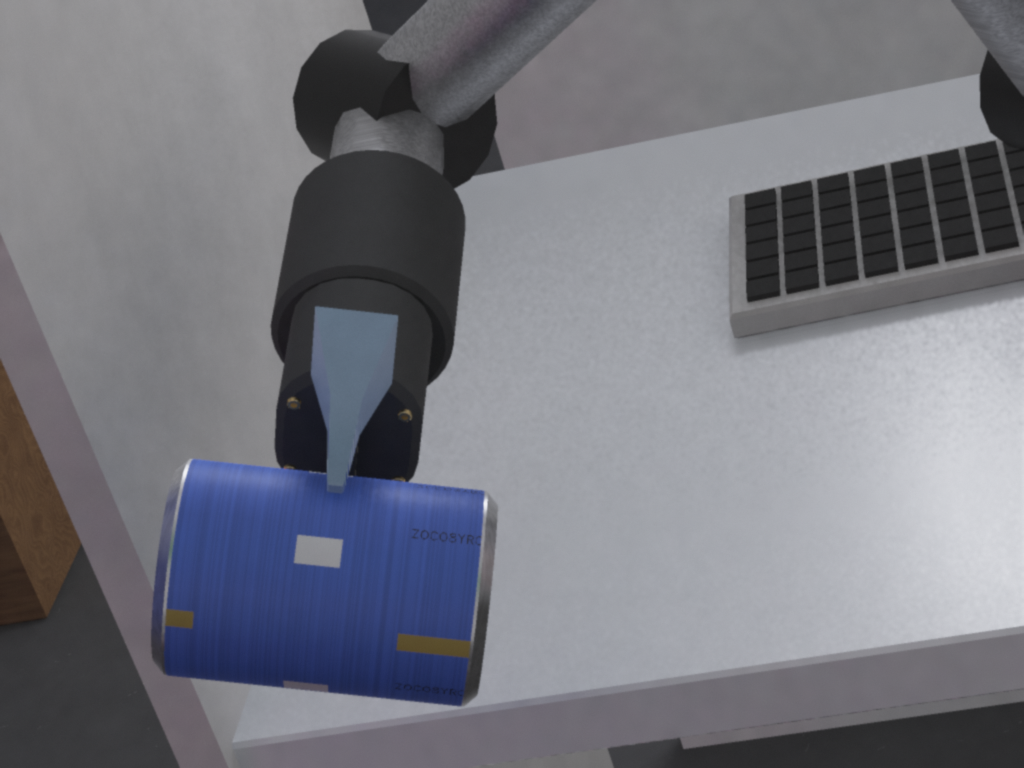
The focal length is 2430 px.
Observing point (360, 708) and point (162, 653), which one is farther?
point (360, 708)

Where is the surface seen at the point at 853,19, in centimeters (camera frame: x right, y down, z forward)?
(23.1, -24.7, 164.6)

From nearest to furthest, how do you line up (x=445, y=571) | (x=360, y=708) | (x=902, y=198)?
1. (x=445, y=571)
2. (x=360, y=708)
3. (x=902, y=198)

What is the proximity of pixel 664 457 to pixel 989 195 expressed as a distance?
225mm

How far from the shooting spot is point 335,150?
3.248 feet

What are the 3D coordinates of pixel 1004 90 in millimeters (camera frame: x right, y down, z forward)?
(203, -121, 1002)

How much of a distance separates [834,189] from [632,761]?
86.7 centimetres

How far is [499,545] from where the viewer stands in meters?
1.068

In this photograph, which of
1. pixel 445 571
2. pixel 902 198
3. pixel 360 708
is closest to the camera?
pixel 445 571

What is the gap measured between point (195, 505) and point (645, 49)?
0.936 metres

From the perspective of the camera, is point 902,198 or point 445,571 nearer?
point 445,571

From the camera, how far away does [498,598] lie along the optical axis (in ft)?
3.389

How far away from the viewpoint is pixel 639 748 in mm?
2010

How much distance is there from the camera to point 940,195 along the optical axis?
119.8 cm

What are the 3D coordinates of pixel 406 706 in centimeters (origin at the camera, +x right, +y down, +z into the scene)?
(-4.3, 13.1, 98.4)

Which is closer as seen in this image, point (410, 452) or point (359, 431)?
point (359, 431)

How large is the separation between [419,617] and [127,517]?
183 millimetres

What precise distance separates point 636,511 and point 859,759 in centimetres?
92.0

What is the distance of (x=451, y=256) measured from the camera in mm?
937

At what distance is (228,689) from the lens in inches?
39.47

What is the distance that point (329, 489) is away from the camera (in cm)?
81.0

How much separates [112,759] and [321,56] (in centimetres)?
130.0

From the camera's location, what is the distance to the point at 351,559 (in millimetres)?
796
